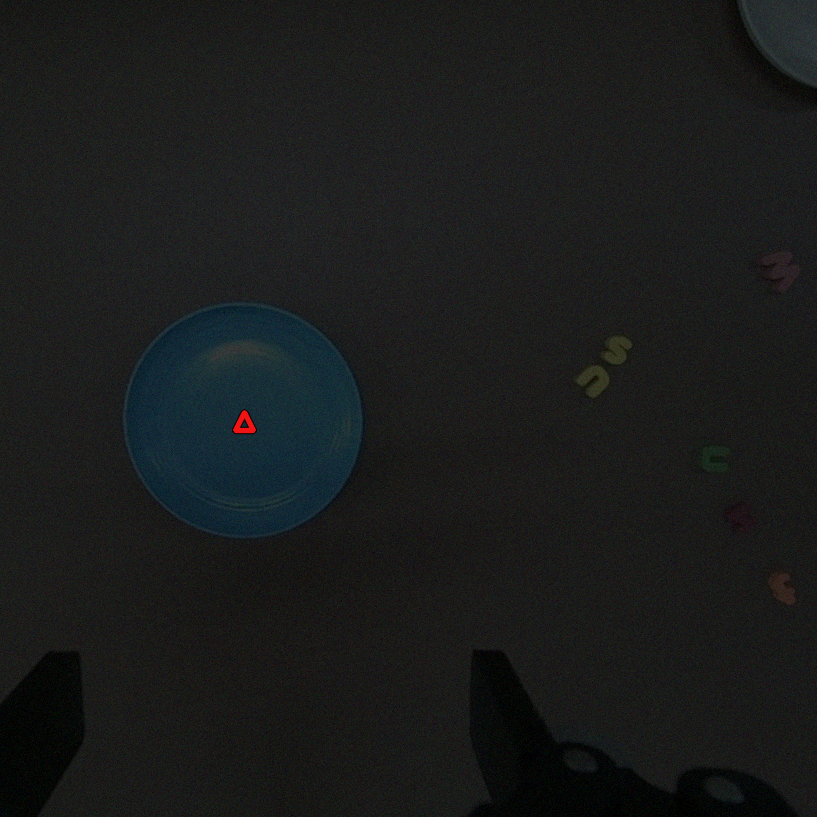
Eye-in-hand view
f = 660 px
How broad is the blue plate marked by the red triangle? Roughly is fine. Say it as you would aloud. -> twenty centimetres
